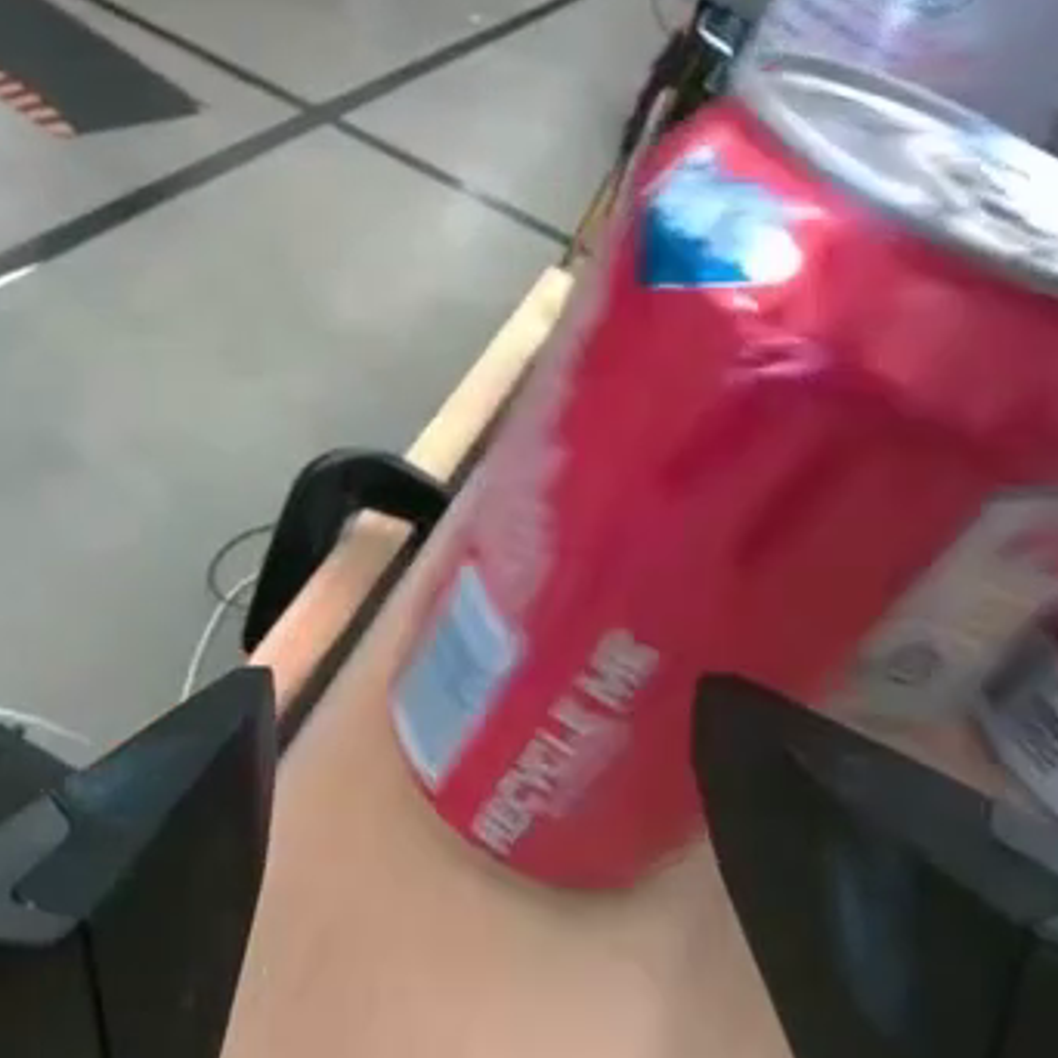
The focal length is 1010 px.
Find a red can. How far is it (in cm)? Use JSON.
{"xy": [836, 360], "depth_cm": 9.7}
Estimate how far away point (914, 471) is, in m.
0.102
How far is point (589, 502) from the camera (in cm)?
12.4
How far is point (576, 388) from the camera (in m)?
0.125
